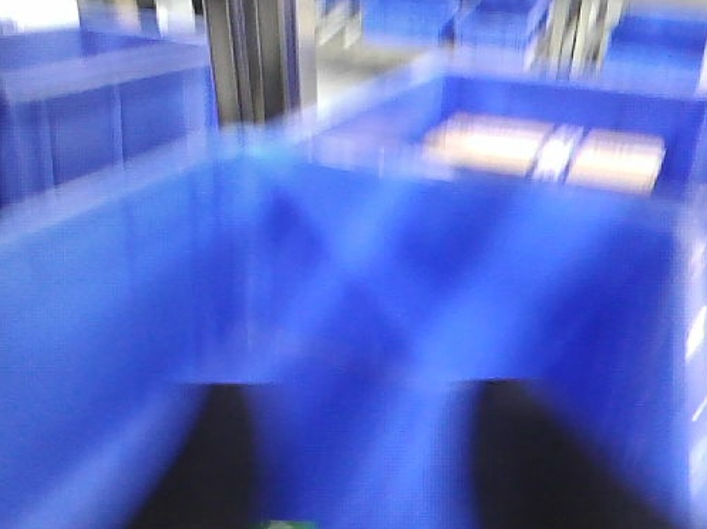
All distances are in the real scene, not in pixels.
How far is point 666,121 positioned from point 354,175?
1.658 feet

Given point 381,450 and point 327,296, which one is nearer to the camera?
point 381,450

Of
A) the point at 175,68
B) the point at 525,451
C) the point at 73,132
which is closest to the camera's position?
the point at 525,451

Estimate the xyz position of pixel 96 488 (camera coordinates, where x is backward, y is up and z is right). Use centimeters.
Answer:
(-41.5, -12.9, -14.8)

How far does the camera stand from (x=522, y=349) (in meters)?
0.484

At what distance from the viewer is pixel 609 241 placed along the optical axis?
1.412 feet

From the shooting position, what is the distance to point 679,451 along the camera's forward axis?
0.867ft

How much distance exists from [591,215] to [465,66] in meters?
0.519

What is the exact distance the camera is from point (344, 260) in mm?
511

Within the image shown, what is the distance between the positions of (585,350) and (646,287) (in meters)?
0.060

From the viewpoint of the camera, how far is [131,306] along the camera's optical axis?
42.3 cm

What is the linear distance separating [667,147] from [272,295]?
539 mm

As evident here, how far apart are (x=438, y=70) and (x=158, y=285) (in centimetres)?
54.8

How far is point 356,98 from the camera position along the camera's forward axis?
0.675 meters

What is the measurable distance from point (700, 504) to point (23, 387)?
30.6cm

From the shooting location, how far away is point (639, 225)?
1.374 feet

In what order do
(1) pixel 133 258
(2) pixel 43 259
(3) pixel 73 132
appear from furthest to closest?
(3) pixel 73 132 > (1) pixel 133 258 > (2) pixel 43 259

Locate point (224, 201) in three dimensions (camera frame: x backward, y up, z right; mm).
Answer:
(-489, 44, -90)

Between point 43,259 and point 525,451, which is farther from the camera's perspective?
point 43,259

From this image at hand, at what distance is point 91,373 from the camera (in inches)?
15.95

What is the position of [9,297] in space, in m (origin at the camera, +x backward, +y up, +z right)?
(-0.337, -0.016, -0.162)

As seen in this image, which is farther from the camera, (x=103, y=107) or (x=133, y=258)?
(x=103, y=107)

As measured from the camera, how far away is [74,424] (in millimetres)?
402
